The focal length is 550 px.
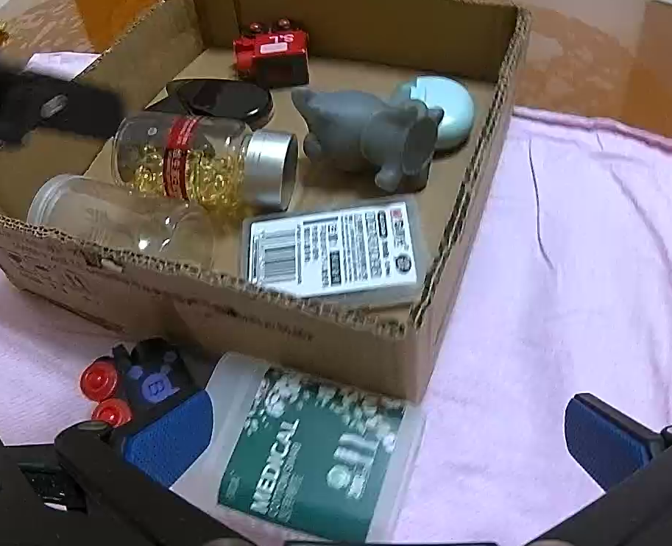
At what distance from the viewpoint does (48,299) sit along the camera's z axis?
0.946ft

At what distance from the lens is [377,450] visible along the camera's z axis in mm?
183

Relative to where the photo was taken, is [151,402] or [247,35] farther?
[247,35]

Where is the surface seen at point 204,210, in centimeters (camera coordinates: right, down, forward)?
(-6.3, -2.9, 25.6)

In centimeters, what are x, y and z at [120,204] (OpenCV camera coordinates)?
(-10.3, -3.2, 24.4)

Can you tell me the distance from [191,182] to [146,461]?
173 mm

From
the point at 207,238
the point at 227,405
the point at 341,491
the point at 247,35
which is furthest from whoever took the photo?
the point at 247,35

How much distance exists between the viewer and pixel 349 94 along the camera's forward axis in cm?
27.2

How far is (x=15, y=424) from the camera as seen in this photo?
0.24 m

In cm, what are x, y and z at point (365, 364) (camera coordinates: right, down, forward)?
(1.0, 3.2, 18.8)

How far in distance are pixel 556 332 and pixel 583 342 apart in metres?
0.01

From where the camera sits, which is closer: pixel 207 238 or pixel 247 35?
pixel 207 238

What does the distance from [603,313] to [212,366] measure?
18.6cm

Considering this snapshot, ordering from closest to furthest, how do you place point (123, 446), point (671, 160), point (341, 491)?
point (123, 446), point (341, 491), point (671, 160)

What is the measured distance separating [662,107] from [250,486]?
1.219 ft

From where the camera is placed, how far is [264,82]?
0.35 metres

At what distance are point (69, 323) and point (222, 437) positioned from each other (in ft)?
0.46

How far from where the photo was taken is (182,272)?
0.19 meters

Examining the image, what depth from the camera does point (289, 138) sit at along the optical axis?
26.1 centimetres

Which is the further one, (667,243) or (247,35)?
(247,35)

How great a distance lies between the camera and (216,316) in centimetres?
20.3

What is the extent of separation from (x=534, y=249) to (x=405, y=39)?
0.17 m

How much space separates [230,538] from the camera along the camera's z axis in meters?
0.07
